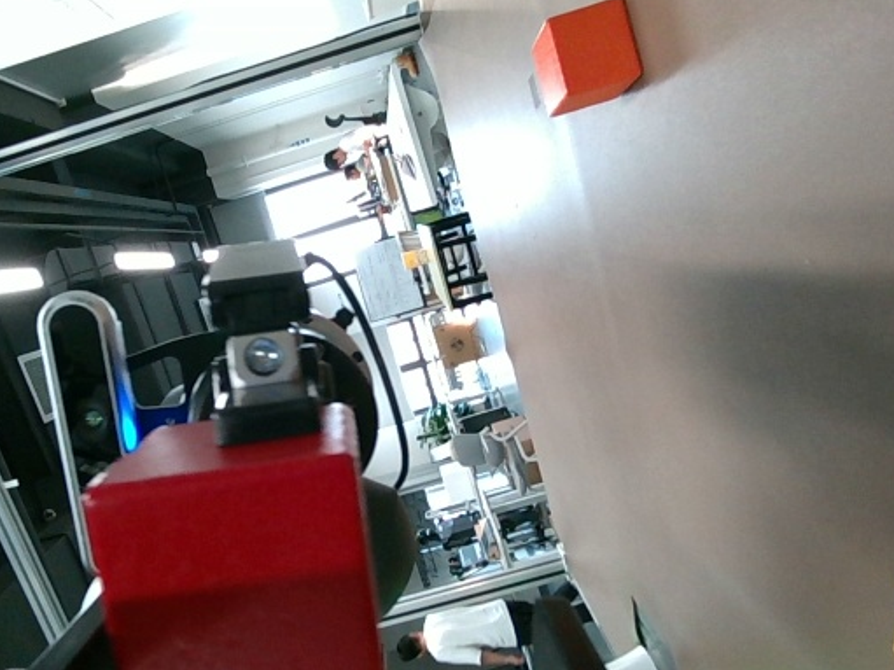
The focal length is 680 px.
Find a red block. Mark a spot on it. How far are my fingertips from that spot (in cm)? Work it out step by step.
Where the fingertips would meet: at (341, 613), depth: about 16.4 cm
Red block: at (231, 555), depth: about 12.8 cm
Ahead = object depth - fingertip depth = 12.8 - 16.4 = -3.6 cm
Right of the fingertips: about -1.8 cm
Down from the fingertips: about -2.4 cm
Distance = sqrt(ahead^2 + right^2 + down^2) = sqrt((-3.6)^2 + (-1.8)^2 + (-2.4)^2) = 4.7 cm
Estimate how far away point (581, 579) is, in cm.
127.9
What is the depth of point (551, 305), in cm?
85.8
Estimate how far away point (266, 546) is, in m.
0.128
